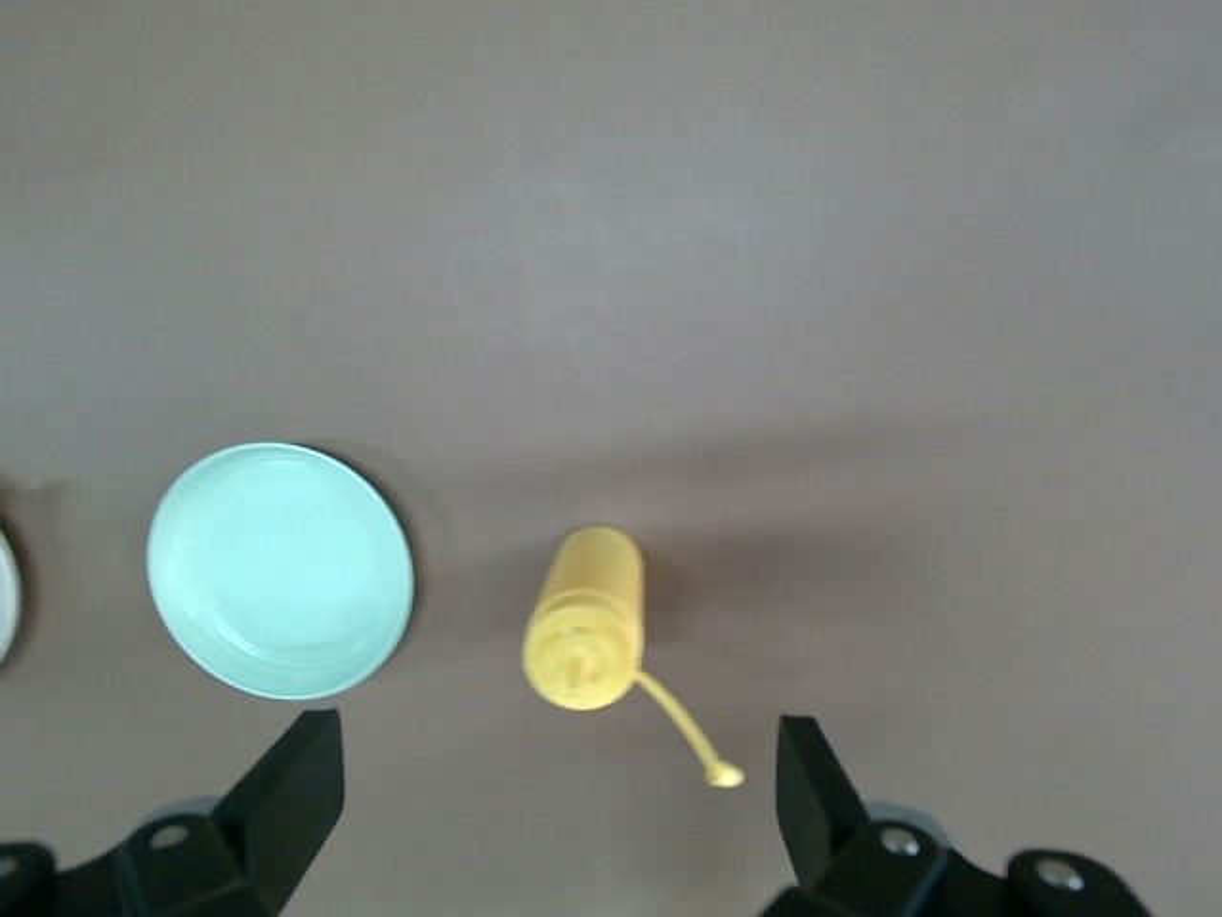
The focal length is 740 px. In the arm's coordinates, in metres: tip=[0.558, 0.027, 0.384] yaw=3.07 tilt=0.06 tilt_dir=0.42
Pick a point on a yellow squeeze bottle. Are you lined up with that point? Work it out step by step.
Yellow squeeze bottle: at (583, 648)
Going straight down, the gripper lands at: (622, 468)
Offset right in the image: about -0.016 m
Offset up in the image: about -0.070 m
Image right, in the arm's axes = (cos(yaw), sin(yaw)) = (cos(3.07), sin(3.07)) = (-0.997, 0.072)
Image up, in the arm's axes = (-sin(yaw), cos(yaw)) = (-0.072, -0.997)
Move = offset right * image right + offset up * image up = -0.016 * (-0.997, 0.072) + (-0.070) * (-0.072, -0.997) = (0.021, 0.069) m
Goal = tip + move = (0.558, 0.027) + (0.021, 0.069) = (0.579, 0.096) m
Length of the move = sqrt(0.021^2 + 0.069^2) = 0.072 m
Lined up (within 0.02 m)? 0.072 >= 0.02, so no
